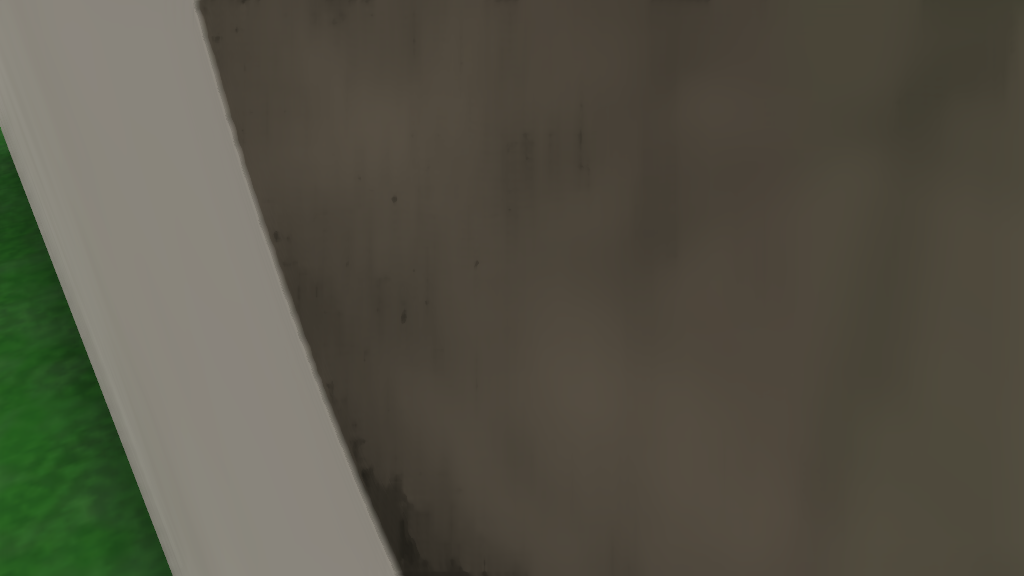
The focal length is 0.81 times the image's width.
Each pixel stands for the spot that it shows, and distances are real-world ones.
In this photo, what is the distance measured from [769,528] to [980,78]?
0.261ft

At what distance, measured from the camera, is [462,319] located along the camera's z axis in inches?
8.47

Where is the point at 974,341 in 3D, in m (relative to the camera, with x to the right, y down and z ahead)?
(0.052, 0.006, 0.094)

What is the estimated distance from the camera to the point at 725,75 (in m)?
0.11

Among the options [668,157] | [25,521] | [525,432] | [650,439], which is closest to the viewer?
[668,157]

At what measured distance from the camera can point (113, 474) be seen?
2.049 ft

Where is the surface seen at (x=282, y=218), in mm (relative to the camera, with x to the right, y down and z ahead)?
(-92, -28, 337)

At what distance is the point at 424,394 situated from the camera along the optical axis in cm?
25.9

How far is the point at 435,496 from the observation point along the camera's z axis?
28.2cm

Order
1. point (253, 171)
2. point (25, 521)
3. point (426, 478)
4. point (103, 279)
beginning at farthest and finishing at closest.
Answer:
1. point (25, 521)
2. point (253, 171)
3. point (426, 478)
4. point (103, 279)

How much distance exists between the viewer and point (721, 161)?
11.9 cm

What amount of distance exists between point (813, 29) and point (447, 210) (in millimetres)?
115

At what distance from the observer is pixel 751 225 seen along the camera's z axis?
4.65 inches

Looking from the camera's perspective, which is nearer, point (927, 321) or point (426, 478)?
point (927, 321)

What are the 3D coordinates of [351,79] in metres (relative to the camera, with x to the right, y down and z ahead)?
(-0.043, -0.056, 0.227)

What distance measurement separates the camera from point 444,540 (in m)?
0.29

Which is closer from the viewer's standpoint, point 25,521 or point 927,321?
point 927,321

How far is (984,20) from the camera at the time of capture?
82 mm

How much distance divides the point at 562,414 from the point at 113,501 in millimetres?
528

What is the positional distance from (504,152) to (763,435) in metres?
0.08

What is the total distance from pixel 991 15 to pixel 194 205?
83 millimetres

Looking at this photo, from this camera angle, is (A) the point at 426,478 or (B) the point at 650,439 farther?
(A) the point at 426,478

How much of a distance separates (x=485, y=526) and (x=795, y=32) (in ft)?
0.61
